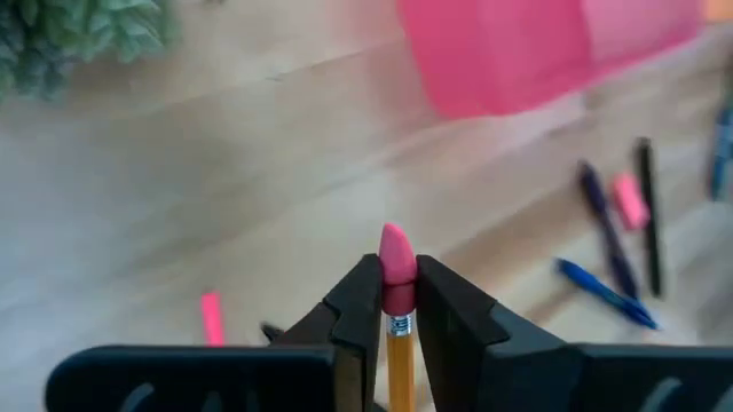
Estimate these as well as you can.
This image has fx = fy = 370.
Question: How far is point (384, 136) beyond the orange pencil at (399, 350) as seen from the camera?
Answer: Approx. 12.0cm

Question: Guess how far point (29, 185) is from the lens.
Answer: Approx. 15.9cm

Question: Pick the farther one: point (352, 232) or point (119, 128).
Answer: Point (352, 232)

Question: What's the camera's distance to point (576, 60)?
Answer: Approx. 29.2cm

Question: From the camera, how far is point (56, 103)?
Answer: Approx. 16.2cm

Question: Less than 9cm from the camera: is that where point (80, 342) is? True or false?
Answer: False

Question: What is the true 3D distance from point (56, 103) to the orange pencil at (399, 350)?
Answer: Approx. 17.9cm

